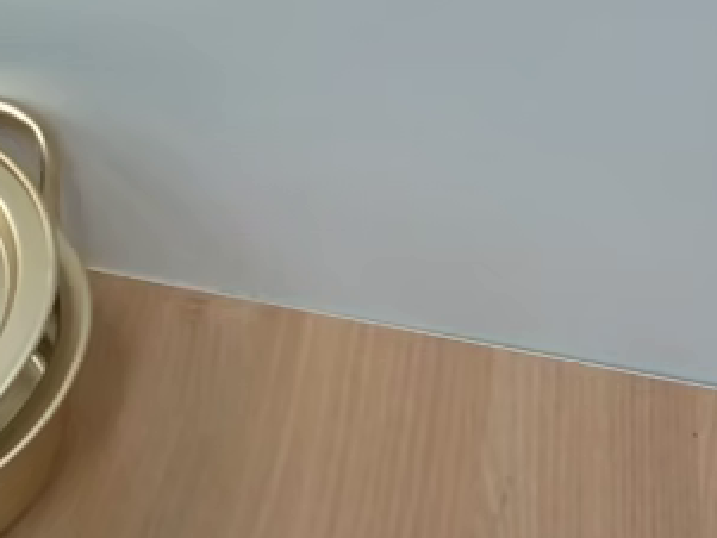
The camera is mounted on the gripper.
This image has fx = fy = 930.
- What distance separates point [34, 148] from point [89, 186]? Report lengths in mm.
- ~30mm.
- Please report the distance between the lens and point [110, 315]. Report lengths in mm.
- ~399mm.
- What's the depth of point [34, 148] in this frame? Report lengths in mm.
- ~358mm.
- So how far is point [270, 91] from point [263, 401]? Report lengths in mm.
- ~125mm.
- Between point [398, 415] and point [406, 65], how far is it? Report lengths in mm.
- ~140mm.
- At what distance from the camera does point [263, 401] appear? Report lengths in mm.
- ~374mm.
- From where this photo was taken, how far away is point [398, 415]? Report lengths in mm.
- ~375mm.
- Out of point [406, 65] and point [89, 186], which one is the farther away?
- Point [89, 186].
